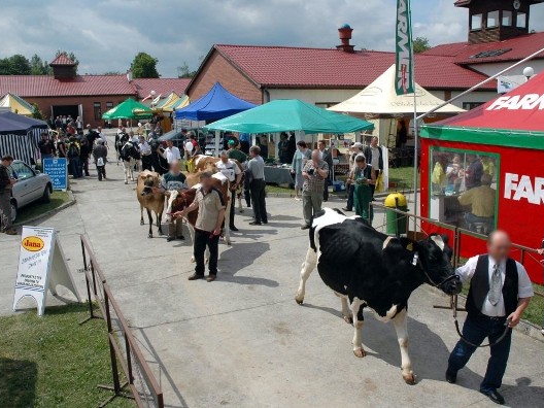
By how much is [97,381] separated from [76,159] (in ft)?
58.5

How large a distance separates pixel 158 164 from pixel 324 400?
15.7m

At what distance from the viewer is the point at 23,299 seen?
8489mm

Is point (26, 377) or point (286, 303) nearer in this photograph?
point (26, 377)

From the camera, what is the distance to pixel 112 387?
571 cm

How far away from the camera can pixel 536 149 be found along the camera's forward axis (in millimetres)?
8161

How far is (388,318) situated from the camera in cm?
575

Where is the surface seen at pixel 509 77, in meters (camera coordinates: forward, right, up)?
(17.67, 7.87, 4.18)

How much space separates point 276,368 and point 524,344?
309 cm

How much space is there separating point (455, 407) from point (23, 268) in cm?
626

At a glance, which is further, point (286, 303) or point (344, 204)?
point (344, 204)

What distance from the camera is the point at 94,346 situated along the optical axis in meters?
6.71

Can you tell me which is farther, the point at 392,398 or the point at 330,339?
the point at 330,339

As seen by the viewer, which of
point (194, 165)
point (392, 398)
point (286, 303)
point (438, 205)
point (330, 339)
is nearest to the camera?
point (392, 398)

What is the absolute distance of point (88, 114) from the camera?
55379 millimetres

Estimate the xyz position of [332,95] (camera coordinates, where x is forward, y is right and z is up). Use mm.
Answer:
(27247, 3053, 5499)

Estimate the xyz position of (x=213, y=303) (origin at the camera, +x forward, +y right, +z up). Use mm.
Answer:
(8007, -858, -1468)

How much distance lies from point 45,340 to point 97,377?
1400 mm

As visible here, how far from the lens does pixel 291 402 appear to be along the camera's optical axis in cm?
536

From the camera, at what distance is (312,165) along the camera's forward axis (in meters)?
11.5

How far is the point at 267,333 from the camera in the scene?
6939mm

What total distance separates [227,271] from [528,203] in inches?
200

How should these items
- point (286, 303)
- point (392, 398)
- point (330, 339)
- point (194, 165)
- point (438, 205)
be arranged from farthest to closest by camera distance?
point (194, 165), point (438, 205), point (286, 303), point (330, 339), point (392, 398)
